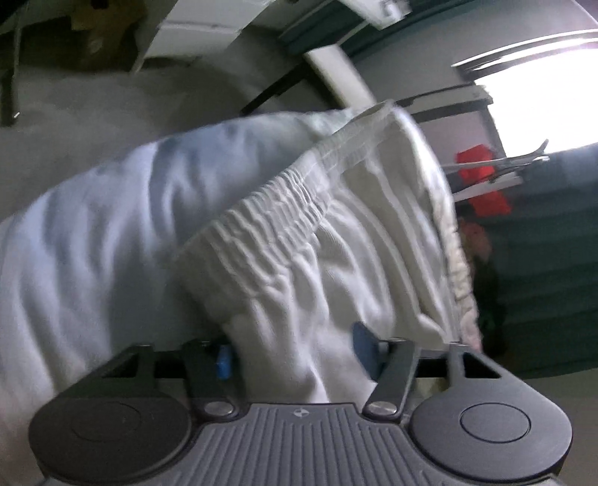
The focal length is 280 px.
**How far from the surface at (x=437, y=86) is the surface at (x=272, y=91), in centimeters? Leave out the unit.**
107.9

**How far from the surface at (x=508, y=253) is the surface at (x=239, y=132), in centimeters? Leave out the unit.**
182.5

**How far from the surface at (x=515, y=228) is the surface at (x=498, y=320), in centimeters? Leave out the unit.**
58.4

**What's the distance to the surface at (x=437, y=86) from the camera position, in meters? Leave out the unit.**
1.343

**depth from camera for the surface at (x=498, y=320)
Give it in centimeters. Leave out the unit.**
141.8

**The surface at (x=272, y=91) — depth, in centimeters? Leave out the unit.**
98.2

